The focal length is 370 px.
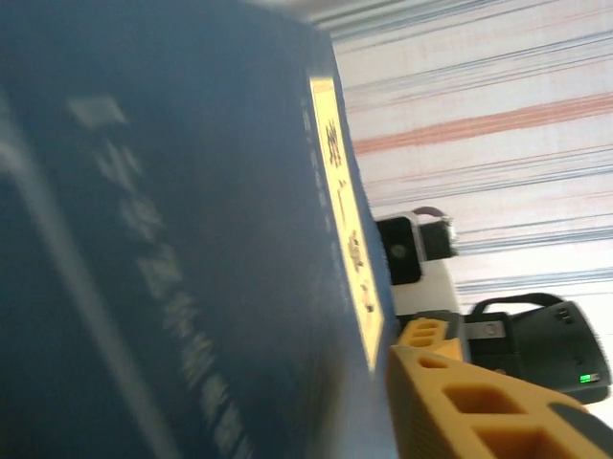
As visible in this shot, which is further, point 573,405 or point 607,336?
point 607,336

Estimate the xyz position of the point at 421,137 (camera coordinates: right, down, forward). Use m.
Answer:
(0.228, -0.172, 0.712)

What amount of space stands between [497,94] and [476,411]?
73.4 cm

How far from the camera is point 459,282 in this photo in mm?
706

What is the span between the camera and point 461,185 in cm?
69.7

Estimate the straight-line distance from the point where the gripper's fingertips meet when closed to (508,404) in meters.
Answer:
0.04

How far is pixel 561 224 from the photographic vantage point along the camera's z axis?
65.6 cm

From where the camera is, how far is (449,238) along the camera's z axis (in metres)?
0.22

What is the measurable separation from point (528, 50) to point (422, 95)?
19.0 cm

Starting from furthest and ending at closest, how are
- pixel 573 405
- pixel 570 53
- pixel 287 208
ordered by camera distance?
pixel 570 53 > pixel 287 208 > pixel 573 405

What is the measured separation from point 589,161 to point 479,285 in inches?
11.19

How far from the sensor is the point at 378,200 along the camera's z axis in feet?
2.42

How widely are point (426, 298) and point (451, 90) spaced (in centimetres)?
59.2

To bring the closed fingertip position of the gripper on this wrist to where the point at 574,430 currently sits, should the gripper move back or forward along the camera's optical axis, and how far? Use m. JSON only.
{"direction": "back", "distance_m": 0.038}

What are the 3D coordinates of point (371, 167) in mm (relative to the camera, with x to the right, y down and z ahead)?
(136, -117, 740)

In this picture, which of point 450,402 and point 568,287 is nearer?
point 450,402

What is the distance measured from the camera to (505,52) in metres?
0.67

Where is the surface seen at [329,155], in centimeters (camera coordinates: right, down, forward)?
(0.8, -2.1, 11.2)

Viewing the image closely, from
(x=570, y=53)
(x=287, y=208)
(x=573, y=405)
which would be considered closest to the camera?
(x=573, y=405)

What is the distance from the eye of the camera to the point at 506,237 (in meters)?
0.68

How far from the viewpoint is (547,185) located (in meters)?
0.66

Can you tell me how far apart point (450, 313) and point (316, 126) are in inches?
5.28

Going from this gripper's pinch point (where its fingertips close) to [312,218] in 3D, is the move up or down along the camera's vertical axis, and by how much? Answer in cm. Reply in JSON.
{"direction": "up", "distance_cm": 3.6}

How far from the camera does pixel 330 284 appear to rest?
0.10 metres

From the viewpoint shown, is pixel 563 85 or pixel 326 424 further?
pixel 563 85

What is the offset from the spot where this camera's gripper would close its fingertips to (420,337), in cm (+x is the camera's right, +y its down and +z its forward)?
(5.3, 1.6, 7.7)
